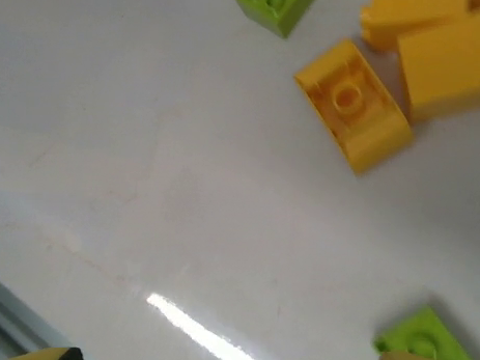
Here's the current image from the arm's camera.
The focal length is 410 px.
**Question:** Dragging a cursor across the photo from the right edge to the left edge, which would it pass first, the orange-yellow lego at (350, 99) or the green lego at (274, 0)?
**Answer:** The orange-yellow lego

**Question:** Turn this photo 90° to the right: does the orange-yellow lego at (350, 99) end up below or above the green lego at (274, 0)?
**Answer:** Below

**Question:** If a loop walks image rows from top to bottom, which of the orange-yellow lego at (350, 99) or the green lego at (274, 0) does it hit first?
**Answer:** The green lego

